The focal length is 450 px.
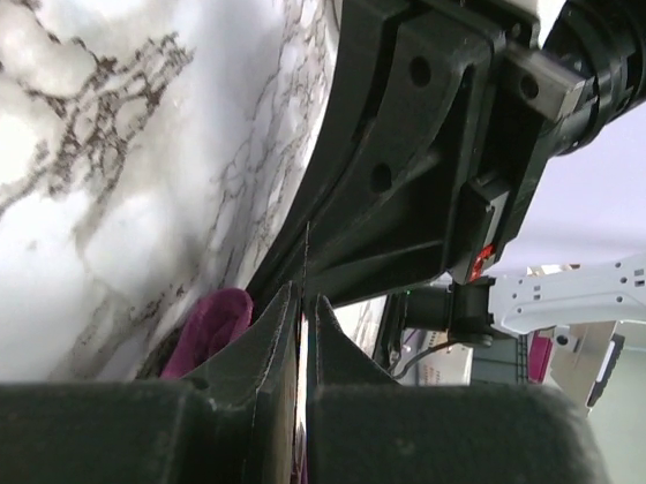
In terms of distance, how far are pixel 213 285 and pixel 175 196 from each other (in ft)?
0.13

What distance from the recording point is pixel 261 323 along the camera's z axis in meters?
0.11

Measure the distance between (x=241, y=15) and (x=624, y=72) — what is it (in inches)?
5.46

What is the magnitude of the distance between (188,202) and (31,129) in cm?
5.9

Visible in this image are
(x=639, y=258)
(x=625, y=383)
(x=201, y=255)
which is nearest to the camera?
(x=201, y=255)

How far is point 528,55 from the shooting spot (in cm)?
11.1

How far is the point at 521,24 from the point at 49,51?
11.1 centimetres

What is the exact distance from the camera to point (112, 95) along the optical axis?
0.12 meters

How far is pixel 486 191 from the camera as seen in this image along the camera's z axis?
142 millimetres

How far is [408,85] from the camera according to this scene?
0.12 meters

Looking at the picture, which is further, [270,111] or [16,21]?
[270,111]

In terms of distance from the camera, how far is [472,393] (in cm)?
3.3

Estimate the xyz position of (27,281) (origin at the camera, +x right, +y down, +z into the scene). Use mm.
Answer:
(-64, 9, 98)

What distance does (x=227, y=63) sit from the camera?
0.17 meters

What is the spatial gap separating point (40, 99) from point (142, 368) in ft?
0.26

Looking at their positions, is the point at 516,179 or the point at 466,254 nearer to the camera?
the point at 516,179

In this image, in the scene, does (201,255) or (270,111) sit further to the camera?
(270,111)

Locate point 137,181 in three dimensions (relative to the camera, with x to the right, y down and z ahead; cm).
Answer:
(-5.2, -1.7, 12.8)

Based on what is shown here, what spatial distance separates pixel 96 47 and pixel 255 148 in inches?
3.47

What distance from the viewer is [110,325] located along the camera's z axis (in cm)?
12.2

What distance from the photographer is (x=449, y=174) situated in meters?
0.14

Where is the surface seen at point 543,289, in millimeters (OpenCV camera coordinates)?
(240, 52, 484)

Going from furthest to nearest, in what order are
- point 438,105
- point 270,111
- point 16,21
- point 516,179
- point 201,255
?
1. point 270,111
2. point 201,255
3. point 516,179
4. point 438,105
5. point 16,21
